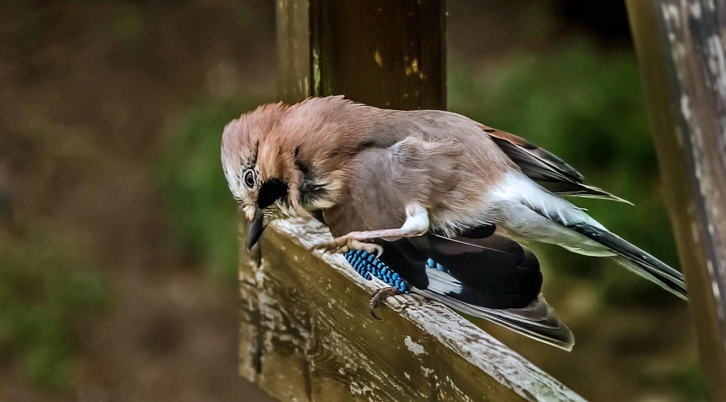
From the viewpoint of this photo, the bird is 649 mm away.
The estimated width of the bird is 133 mm.
